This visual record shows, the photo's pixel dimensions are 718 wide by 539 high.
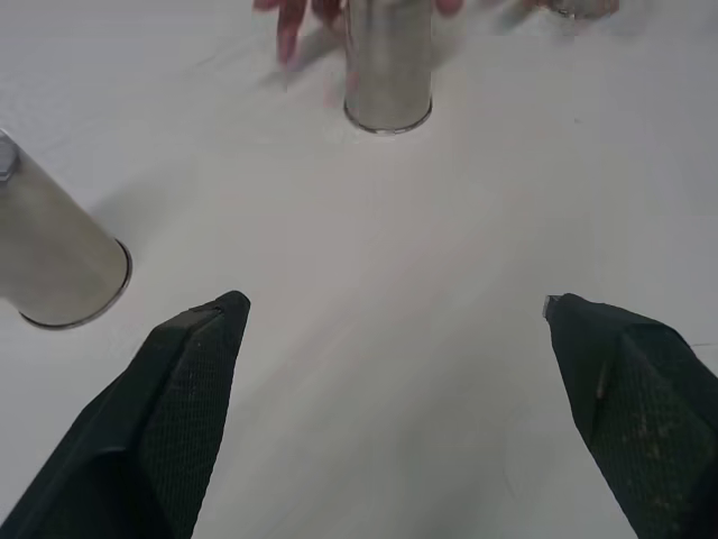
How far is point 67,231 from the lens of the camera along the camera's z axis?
203mm

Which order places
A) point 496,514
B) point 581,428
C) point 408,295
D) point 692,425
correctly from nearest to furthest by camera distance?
point 692,425
point 581,428
point 496,514
point 408,295

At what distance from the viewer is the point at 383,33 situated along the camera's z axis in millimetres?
239

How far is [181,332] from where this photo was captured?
74 millimetres

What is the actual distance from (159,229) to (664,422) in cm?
25.6

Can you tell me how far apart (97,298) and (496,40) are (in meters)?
0.32

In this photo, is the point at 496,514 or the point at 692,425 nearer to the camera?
the point at 692,425

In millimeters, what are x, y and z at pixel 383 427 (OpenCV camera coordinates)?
(10, 67, 190)

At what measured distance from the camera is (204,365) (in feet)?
0.25

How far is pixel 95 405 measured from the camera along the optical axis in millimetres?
62

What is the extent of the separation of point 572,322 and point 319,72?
29.2 centimetres

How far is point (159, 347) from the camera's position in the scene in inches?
2.77

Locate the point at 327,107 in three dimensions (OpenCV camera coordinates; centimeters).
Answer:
(-2.2, -11.3, 30.5)

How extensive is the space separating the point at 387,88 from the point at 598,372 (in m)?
0.23

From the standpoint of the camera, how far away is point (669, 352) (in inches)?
2.67

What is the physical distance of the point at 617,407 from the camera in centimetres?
7.3

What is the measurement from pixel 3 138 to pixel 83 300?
82 mm

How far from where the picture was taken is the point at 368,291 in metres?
0.23

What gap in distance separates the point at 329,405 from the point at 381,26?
0.647ft

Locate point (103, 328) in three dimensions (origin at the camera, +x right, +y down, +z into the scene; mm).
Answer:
(-133, 30, 228)

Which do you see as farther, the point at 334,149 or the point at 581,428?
the point at 334,149

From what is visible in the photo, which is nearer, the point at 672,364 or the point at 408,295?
the point at 672,364

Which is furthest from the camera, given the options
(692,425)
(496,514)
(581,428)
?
(496,514)
